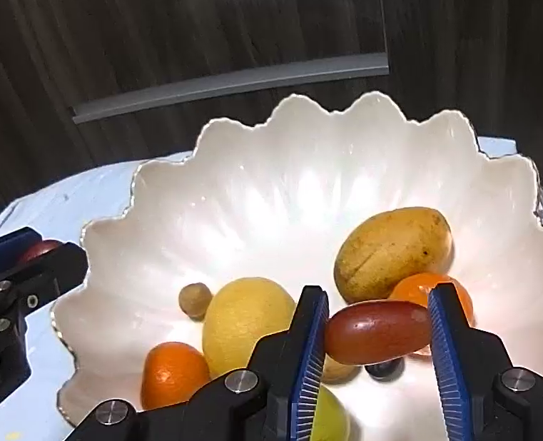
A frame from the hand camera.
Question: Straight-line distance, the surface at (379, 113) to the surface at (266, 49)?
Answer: Best guess: 0.381 metres.

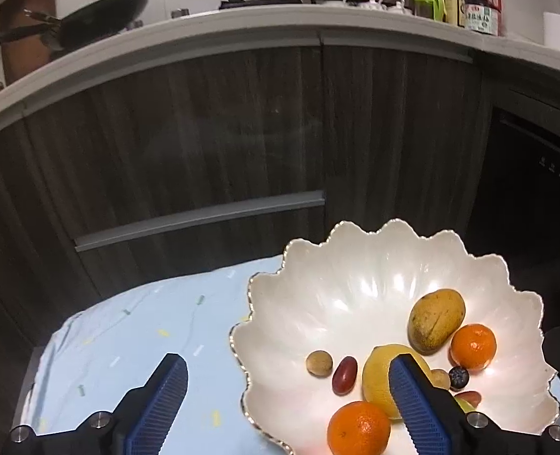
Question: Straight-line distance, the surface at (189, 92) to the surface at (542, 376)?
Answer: Best guess: 0.627 metres.

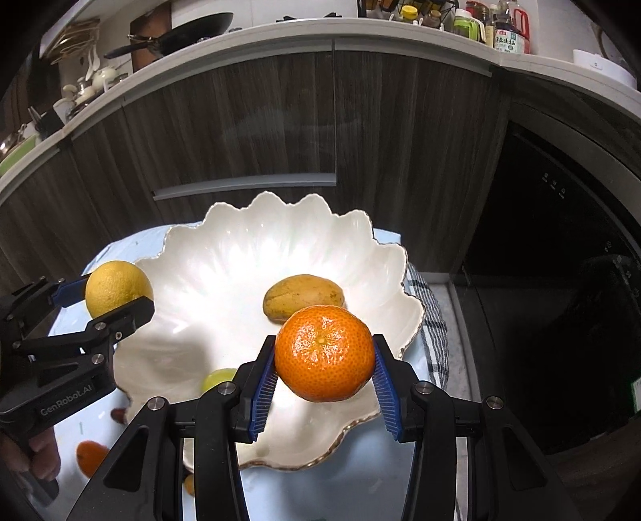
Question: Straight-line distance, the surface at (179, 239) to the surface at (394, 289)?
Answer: Best guess: 0.244 metres.

